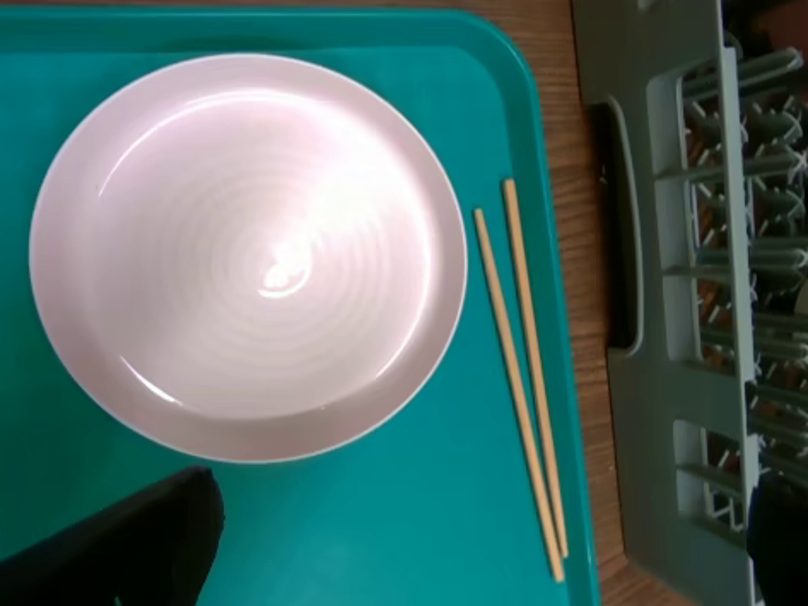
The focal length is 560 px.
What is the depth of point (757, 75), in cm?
29.6
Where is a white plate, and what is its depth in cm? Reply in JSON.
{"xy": [248, 236], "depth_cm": 26.0}
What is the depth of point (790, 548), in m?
0.083
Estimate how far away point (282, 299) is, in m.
0.268
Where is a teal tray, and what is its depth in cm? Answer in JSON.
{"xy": [392, 521], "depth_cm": 30.6}
